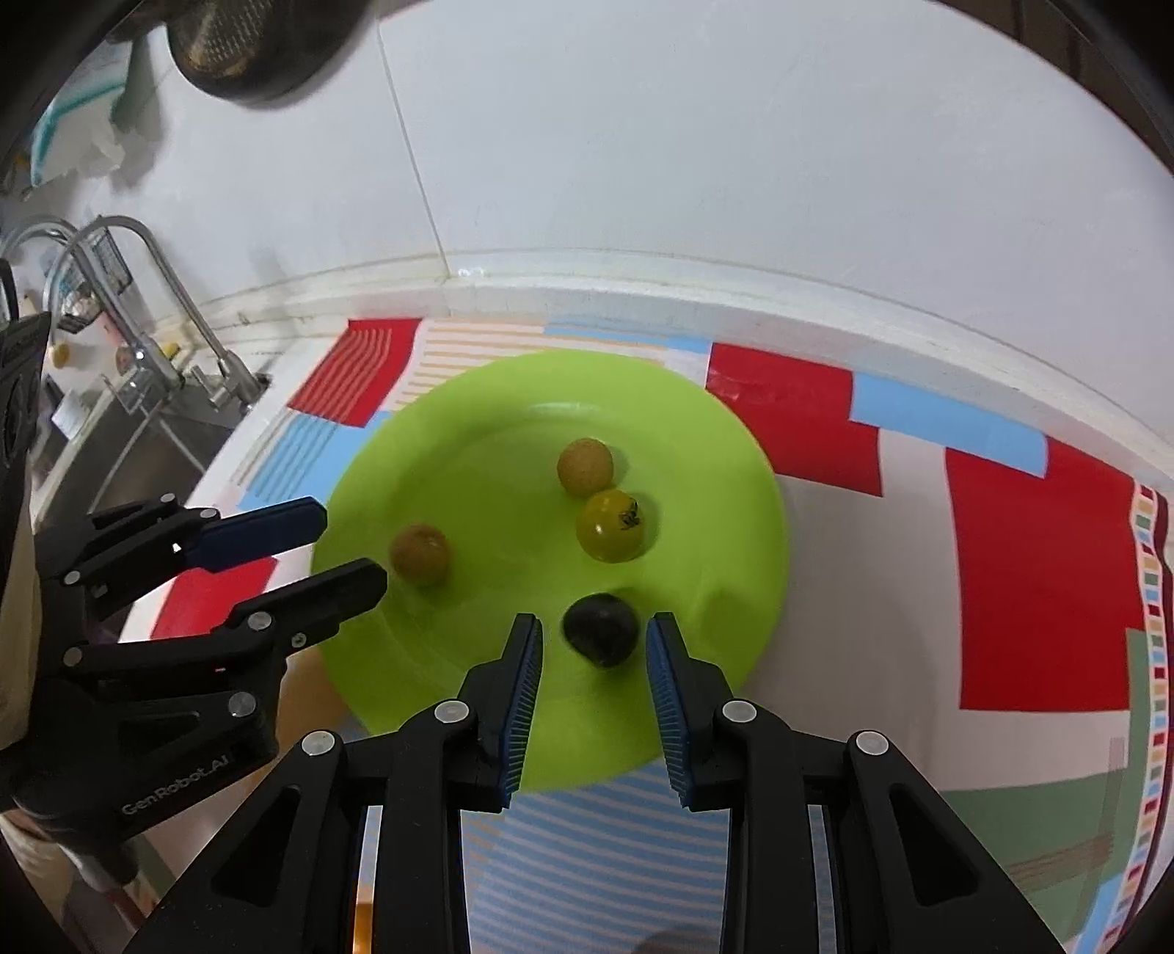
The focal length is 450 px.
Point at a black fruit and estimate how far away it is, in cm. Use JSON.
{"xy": [600, 629], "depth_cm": 15.3}
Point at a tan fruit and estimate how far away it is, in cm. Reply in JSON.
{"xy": [585, 466], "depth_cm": 19.6}
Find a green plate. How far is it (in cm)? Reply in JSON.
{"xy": [456, 456], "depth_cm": 23.1}
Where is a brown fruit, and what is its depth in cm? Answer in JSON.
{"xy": [420, 553], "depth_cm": 17.9}
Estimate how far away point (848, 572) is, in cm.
18.0
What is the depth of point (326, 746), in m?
0.060
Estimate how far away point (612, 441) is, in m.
0.222
